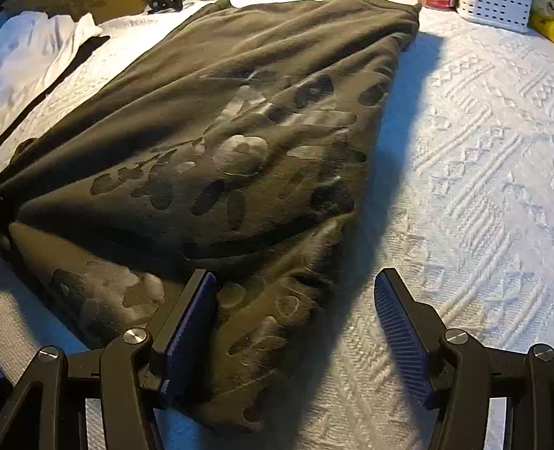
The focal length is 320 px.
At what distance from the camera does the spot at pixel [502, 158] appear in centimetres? Approximately 14.8 cm
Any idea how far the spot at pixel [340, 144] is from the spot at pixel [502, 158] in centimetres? Approximately 10.3 cm
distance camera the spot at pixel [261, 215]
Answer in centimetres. Approximately 12.7 cm
